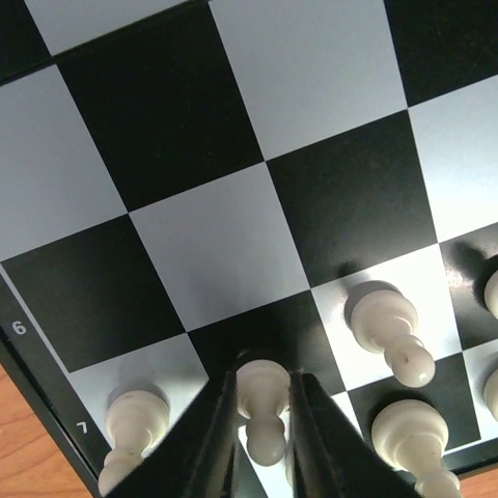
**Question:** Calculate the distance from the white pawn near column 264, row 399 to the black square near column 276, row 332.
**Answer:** 1.6 cm.

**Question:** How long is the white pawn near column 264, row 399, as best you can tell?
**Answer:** 2.4 cm.

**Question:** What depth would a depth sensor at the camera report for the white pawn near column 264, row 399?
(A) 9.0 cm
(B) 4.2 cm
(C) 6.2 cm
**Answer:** A

